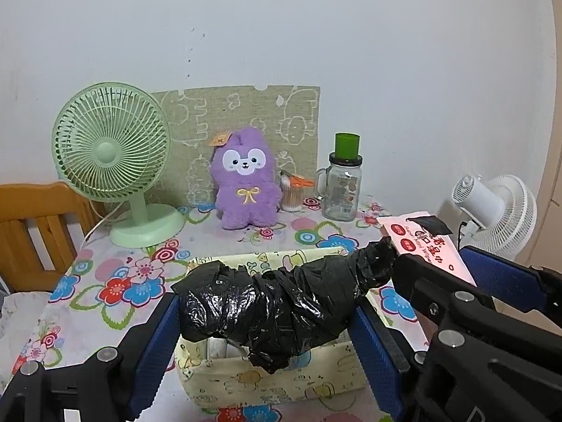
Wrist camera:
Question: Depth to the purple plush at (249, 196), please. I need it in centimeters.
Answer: 57.9 cm

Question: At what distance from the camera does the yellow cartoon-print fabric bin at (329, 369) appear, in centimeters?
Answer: 23.2 cm

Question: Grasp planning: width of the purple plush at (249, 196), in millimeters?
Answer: 120 mm

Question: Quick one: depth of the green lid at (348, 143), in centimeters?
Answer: 55.3 cm

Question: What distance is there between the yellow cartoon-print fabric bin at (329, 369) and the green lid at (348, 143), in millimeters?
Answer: 448 mm

